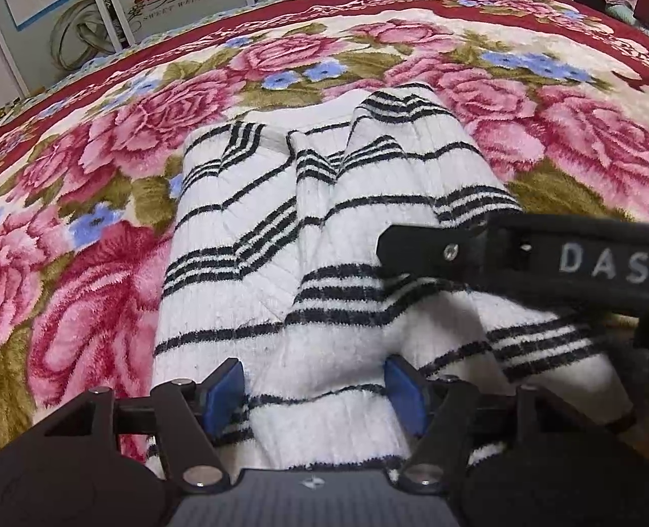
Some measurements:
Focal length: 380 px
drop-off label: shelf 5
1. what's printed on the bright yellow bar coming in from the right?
the bar is actually black, and the letters you can see on it read "DAS".
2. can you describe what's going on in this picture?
a black gripper with blue pads is reaching in over a piece of white fabric with black stripes, which looks like a garment. it's lying on a bright blanket covered in big flowers and green leaves. a dark bar with light lettering pokes in from the right, and there's a looped cable in the background at the top left.
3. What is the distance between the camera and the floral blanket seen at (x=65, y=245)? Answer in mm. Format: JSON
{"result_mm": 284}
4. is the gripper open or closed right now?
it's open, with a clear gap between the two jaws.
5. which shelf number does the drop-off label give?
the label says shelf 5.
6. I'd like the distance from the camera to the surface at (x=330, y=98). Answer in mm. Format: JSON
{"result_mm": 362}
